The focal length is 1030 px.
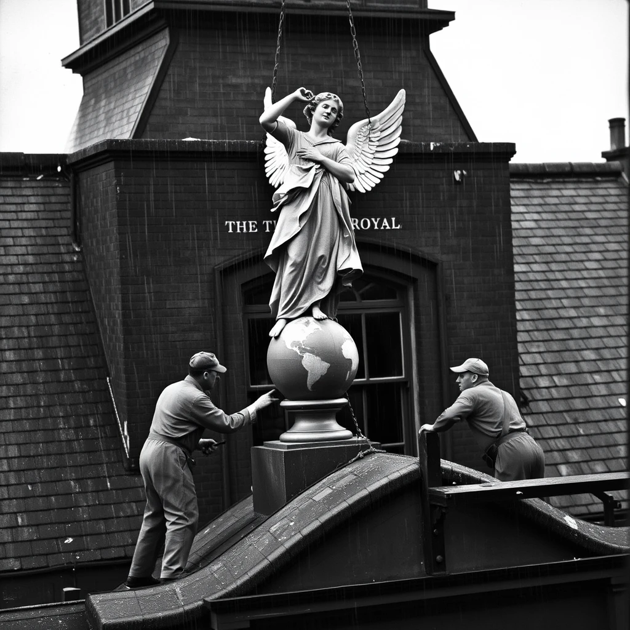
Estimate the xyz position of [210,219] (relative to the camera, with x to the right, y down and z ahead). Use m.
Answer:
(-1.20, -1.09, 11.77)

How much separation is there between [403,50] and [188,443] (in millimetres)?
6860

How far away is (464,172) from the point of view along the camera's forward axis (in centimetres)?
1265

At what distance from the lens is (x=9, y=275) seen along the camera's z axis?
1216 cm

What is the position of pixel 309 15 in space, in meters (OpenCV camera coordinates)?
(-0.07, -3.72, 12.78)

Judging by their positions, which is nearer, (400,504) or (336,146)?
(400,504)

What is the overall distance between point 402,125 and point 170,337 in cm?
405

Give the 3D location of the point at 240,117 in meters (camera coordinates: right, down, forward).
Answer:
(-0.90, -2.39, 12.49)

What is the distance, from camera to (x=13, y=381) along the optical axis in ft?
37.8

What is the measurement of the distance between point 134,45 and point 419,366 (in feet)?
17.9

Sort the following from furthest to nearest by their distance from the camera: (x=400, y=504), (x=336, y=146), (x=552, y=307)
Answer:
(x=552, y=307) → (x=336, y=146) → (x=400, y=504)

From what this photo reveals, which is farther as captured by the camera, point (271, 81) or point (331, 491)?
point (271, 81)

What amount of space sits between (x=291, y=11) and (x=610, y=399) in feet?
21.0

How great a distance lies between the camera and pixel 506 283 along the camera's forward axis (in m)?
12.8

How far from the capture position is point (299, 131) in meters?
9.15

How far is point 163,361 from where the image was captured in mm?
11469

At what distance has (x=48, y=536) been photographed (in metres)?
10.6

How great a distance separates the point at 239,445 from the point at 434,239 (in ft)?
11.3

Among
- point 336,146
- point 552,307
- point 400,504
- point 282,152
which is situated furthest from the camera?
point 552,307

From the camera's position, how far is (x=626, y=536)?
8523 mm

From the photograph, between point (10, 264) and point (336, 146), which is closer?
point (336, 146)

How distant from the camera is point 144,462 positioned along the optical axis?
27.2 ft

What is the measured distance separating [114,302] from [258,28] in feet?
12.8
